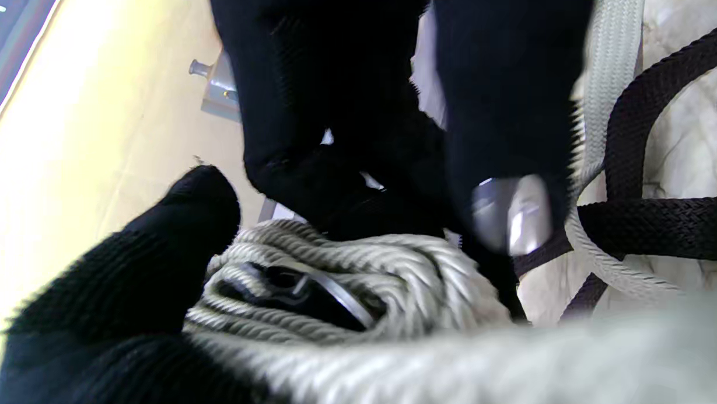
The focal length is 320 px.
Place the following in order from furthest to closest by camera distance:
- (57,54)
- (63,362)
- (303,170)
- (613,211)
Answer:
(57,54)
(613,211)
(303,170)
(63,362)

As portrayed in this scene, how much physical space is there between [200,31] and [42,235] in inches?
12.95

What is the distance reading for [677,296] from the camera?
0.541ft

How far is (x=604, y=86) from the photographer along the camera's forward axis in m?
0.269

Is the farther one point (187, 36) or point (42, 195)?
point (187, 36)

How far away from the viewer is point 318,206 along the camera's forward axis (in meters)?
0.086

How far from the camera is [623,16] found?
26.4 cm

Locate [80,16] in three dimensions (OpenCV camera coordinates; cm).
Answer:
(-37.4, -24.9, 42.1)

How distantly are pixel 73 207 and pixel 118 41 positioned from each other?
228 millimetres

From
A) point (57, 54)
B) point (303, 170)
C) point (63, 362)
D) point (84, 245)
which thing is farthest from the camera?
point (57, 54)

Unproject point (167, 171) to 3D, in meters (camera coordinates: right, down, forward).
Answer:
(-0.245, -0.039, 0.405)

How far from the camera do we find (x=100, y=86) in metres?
0.409

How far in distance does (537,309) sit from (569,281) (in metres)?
0.044

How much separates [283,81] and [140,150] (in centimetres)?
41.8

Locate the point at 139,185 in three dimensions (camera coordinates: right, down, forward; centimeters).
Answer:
(-27.7, -2.1, 39.6)

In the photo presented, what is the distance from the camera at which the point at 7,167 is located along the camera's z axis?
0.374 metres

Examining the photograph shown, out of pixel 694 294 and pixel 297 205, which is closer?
pixel 297 205

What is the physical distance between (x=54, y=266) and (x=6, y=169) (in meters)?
0.136

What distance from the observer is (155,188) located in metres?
0.398

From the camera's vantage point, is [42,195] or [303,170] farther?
[42,195]

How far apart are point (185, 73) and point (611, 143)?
18.67 inches

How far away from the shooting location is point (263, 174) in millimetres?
83

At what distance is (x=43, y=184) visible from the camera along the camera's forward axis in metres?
0.377
